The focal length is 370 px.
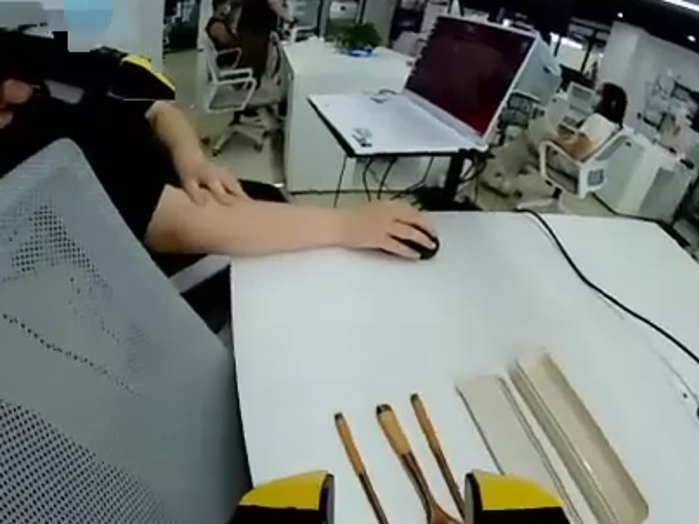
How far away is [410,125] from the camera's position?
684 millimetres

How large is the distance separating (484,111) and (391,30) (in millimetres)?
4237

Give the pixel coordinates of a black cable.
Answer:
[633,314]

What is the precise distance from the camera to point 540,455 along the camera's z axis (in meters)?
0.295

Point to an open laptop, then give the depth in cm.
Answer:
[460, 72], 67.8 cm

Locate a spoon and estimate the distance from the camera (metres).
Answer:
[431, 514], 0.247 metres

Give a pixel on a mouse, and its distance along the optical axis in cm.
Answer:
(417, 247), 52.3 cm

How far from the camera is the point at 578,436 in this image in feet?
0.974

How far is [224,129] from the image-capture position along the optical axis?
2.895 meters

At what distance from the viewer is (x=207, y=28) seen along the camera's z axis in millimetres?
3038

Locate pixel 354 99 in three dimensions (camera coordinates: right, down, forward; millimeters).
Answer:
(4, -381, 802)

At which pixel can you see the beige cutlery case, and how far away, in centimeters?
(581,445), 28.9 centimeters

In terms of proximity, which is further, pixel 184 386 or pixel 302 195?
pixel 302 195

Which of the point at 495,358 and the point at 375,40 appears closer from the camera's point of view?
the point at 495,358

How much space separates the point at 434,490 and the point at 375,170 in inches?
90.46

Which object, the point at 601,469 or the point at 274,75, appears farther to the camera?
the point at 274,75

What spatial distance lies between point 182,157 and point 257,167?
211.8 centimetres

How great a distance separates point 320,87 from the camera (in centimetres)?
192.6

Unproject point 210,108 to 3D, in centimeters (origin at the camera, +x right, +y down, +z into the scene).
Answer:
(-106.0, -117.7, 247.1)

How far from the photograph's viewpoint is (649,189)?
9.403 ft

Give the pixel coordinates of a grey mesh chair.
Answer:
[26, 410]

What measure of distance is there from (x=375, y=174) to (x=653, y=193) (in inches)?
120.83

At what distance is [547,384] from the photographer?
1.150 ft
